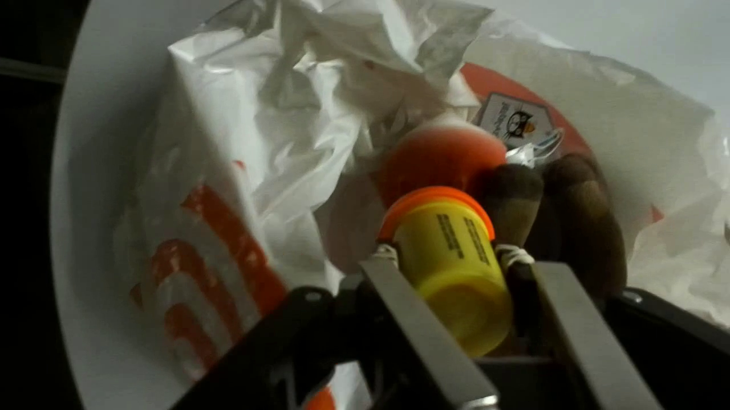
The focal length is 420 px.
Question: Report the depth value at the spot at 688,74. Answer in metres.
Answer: 0.270

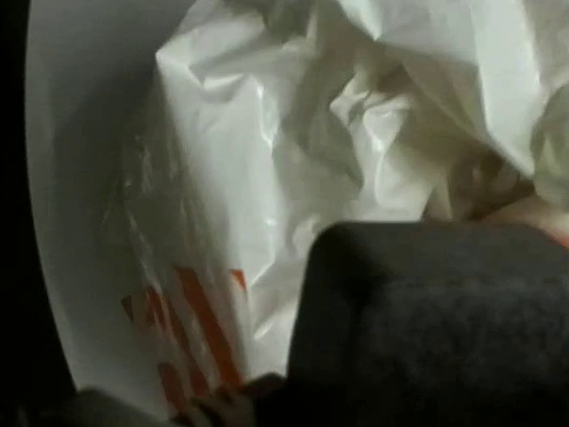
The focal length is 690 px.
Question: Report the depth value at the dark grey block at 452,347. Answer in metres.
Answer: 0.111

